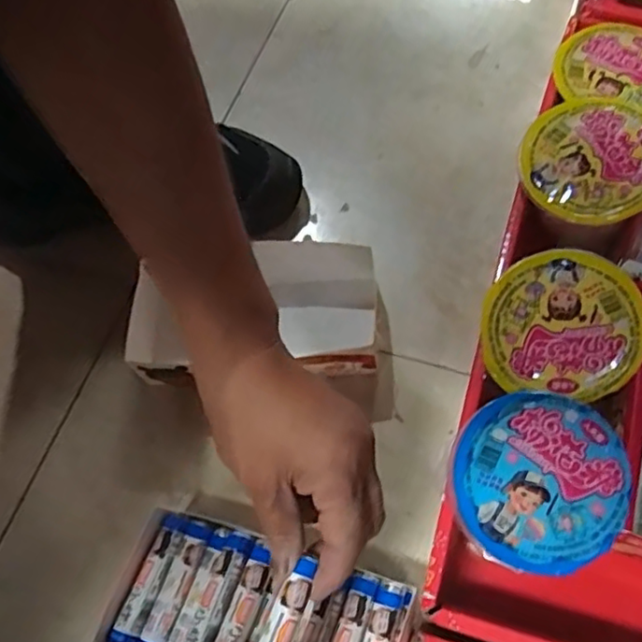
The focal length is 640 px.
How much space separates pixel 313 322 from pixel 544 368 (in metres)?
0.211

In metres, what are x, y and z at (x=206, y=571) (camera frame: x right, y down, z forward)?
(-0.067, 0.154, 0.403)

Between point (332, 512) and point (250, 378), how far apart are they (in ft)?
0.244

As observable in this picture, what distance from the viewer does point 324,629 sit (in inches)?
14.35

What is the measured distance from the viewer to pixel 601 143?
0.389 m

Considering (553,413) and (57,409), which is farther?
(57,409)

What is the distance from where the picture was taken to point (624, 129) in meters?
0.389

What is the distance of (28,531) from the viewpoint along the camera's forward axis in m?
0.458

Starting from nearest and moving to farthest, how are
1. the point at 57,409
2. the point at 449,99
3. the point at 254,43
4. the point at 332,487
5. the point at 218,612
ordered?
the point at 332,487 < the point at 218,612 < the point at 57,409 < the point at 449,99 < the point at 254,43

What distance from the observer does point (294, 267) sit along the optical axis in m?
0.498

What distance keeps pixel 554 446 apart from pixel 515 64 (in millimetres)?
414

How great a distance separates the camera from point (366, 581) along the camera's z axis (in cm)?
37.1

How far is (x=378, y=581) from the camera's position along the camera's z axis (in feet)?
1.212

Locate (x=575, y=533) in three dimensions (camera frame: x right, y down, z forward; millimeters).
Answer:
(126, 106, 297)

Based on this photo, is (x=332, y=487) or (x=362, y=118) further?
(x=362, y=118)

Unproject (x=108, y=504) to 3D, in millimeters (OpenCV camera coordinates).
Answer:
(-139, 124, 457)

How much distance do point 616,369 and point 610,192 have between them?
11.9 centimetres

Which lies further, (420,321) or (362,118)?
(362,118)

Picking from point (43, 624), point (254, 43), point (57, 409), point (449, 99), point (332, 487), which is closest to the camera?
point (332, 487)

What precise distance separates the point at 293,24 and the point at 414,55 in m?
0.128

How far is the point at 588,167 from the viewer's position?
384 millimetres

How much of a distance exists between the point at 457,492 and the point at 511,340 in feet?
0.307

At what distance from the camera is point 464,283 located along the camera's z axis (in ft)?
1.648
